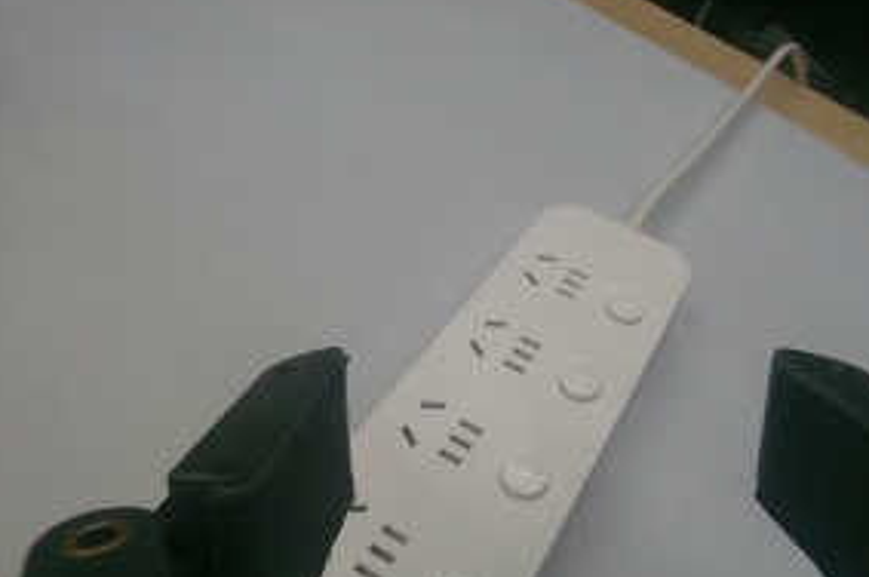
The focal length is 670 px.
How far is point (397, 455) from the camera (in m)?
0.199
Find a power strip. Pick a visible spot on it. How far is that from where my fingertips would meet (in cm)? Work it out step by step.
Where the fingertips would meet: pixel (533, 388), depth ≈ 11.2 cm
Power strip: pixel (480, 443), depth ≈ 20.6 cm
Ahead = object depth - fingertip depth = 20.6 - 11.2 = 9.4 cm
Right of the fingertips ≈ -0.9 cm
Down from the fingertips ≈ 2.2 cm
Straight-line distance = sqrt(ahead^2 + right^2 + down^2) = sqrt(9.4^2 + (-0.9)^2 + 2.2^2) = 9.7 cm
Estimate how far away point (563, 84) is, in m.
0.411
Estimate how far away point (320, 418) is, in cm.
8.8
